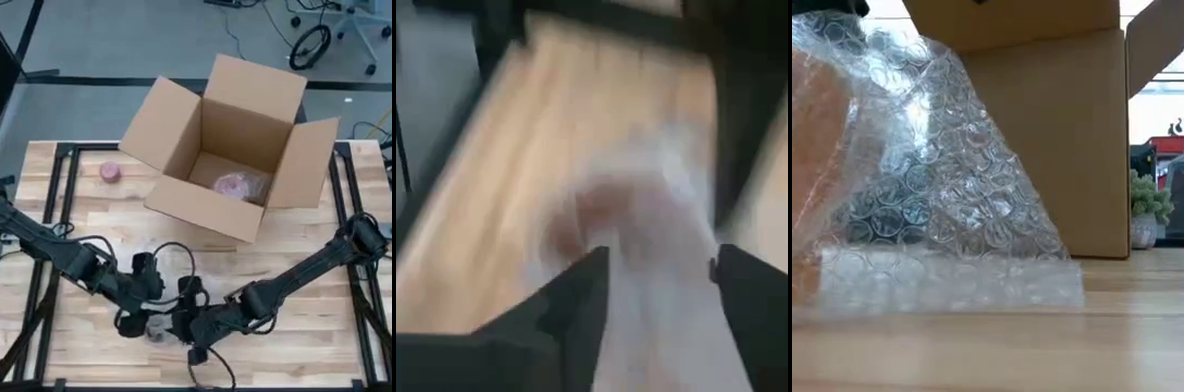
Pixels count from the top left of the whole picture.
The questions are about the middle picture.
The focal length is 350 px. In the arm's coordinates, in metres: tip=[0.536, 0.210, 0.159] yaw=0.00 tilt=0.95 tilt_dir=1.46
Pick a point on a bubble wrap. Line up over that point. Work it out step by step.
Bubble wrap: pixel (654, 227)
Where the gripper would land: (604, 350)
Error right in the picture ≈ 0.037 m
Error up in the picture ≈ 0.094 m
Picture right, in the arm's axes = (cos(yaw), sin(yaw)) = (cos(0.00), sin(0.00)) = (1.000, 0.000)
Picture up, in the arm's axes = (-sin(yaw), cos(yaw)) = (0.000, 1.000)
Move = error right × picture right + error up × picture up = 0.037 × (1.000, 0.000) + 0.094 × (0.000, 1.000) = (0.037, 0.094) m
Target = tip + move = (0.536, 0.210) + (0.037, 0.094) = (0.573, 0.304) m
Distance to move = √(0.037² + 0.094²) = 0.101 m
Lined up already (within 0.02 m)? 0.101 ≥ 0.02, so no
